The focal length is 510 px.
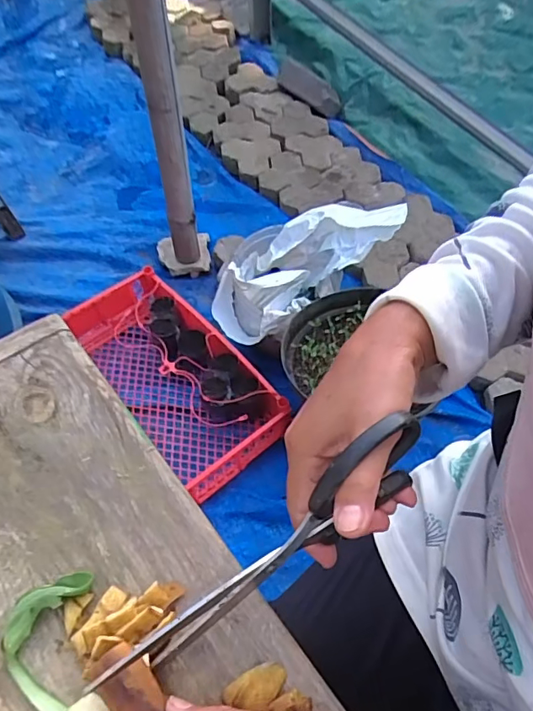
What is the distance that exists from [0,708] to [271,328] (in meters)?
0.881

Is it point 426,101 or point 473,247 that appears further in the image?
point 426,101

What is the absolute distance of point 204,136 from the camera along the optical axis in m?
1.796

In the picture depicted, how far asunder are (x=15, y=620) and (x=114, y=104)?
6.241ft

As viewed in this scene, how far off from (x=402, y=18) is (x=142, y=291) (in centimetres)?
152.5

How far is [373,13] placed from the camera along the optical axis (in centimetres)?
209.2

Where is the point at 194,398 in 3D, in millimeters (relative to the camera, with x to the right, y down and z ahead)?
(-157, 111, 1173)

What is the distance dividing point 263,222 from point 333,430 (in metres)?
1.323

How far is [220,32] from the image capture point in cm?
214.3

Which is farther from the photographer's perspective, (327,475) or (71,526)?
(71,526)

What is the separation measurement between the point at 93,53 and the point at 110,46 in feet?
0.234

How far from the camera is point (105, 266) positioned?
4.822ft

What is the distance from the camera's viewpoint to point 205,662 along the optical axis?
0.827 ft

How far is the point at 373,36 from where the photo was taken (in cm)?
197.7

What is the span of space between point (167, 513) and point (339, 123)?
173.9 centimetres

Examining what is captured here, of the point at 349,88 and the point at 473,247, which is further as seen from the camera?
the point at 349,88

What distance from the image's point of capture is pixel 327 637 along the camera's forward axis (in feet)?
1.260

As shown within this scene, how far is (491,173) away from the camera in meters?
1.551

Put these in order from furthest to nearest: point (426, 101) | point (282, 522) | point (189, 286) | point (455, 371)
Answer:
point (426, 101) > point (189, 286) > point (282, 522) > point (455, 371)

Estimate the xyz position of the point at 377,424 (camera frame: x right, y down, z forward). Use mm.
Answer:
(55, 36, 240)

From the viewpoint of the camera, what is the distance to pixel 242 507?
102.0cm

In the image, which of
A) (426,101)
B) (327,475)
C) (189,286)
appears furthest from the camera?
(426,101)

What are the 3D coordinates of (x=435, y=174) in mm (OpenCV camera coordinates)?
(521, -523, 1591)
